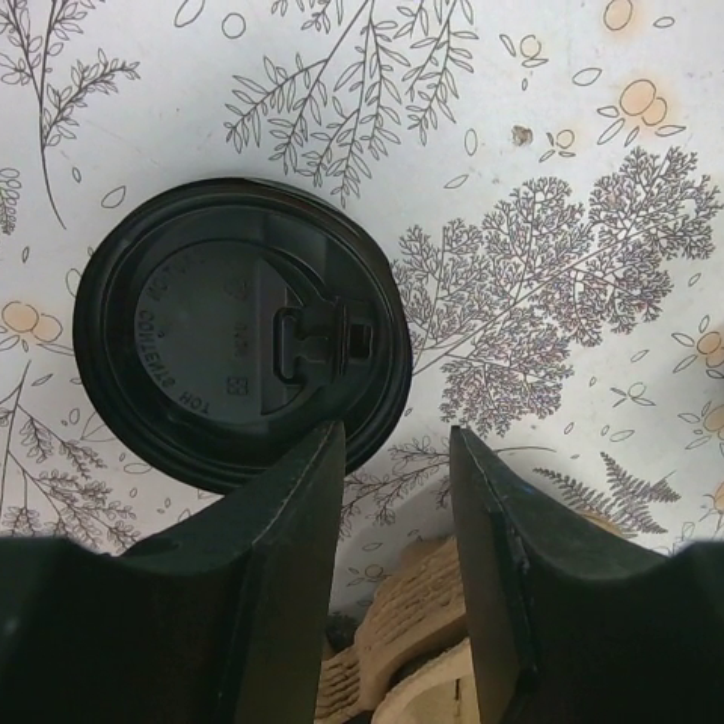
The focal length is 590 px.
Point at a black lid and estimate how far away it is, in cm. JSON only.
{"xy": [240, 323], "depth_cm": 17.0}
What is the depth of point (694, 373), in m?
0.228
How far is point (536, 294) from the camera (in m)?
0.204
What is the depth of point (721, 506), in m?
0.264
